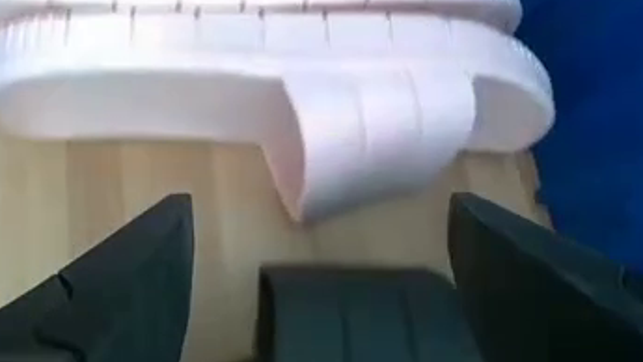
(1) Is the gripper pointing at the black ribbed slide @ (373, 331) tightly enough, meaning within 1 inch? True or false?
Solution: false
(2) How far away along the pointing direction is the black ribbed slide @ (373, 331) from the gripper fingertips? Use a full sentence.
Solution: The along-axis distance from the fingertips to the black ribbed slide @ (373, 331) works out to 2.4 inches.
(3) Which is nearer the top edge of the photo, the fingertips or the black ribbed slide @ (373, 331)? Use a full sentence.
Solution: The fingertips are closer to the top edge than the black ribbed slide @ (373, 331).
